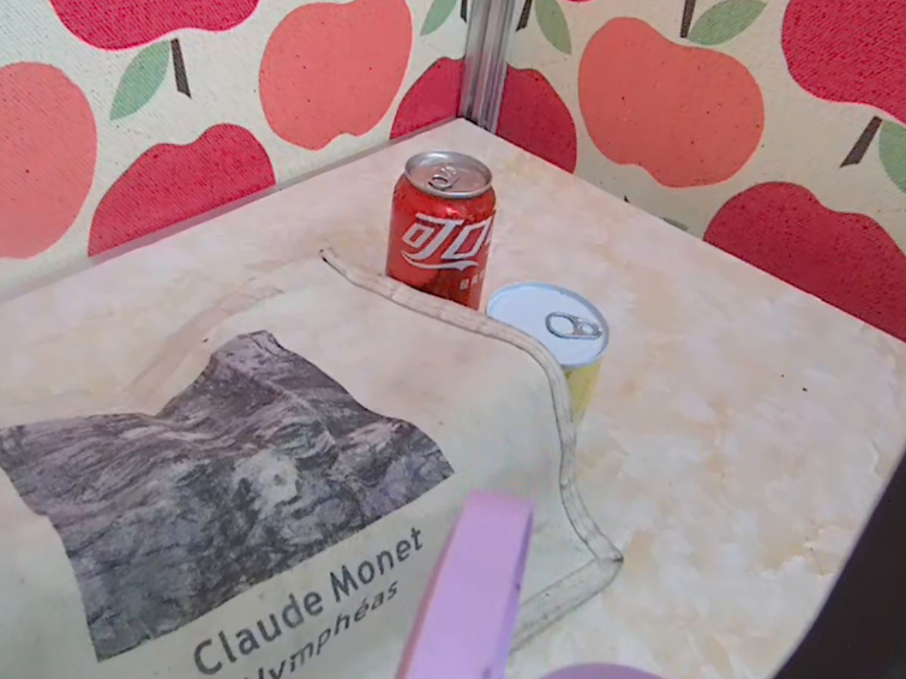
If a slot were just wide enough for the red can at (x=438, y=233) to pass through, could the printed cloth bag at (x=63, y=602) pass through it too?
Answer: No.
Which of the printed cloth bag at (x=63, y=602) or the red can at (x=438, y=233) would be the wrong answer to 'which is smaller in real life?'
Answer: The printed cloth bag.
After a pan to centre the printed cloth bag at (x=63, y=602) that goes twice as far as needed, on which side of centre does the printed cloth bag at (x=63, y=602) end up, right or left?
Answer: Right.
